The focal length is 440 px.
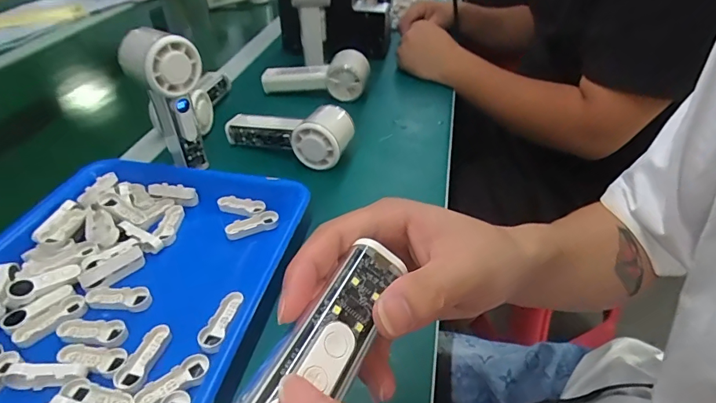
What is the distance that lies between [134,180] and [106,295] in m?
0.152

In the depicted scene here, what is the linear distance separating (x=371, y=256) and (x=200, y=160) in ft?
1.197

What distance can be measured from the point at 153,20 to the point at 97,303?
1151mm

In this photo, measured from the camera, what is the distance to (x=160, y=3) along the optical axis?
1.211 metres

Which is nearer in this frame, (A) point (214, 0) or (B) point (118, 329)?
(B) point (118, 329)

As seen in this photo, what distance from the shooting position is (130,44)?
42.9cm

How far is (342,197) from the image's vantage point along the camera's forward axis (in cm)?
50.0

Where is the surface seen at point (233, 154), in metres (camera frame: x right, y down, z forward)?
(-0.155, -0.059, 0.544)

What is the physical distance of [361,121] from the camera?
58.5 centimetres

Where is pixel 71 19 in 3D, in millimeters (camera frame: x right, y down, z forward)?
(-641, -407, 975)

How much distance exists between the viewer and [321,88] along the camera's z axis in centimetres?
63.9

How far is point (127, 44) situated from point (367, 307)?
0.391 meters

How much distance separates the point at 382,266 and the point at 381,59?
0.642 meters

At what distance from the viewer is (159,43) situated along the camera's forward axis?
40.0cm

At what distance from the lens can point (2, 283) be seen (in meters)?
0.354

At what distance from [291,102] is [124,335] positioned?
1.349ft

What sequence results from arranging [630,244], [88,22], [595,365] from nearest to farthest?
1. [630,244]
2. [595,365]
3. [88,22]

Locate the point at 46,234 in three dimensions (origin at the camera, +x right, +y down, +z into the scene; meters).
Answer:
(-0.271, 0.029, 0.380)

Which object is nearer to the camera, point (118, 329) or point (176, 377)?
point (176, 377)

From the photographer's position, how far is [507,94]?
644 millimetres

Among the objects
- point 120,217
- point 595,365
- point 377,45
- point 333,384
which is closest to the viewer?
point 333,384

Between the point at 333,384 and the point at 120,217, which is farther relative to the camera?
the point at 120,217

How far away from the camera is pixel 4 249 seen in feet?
1.228
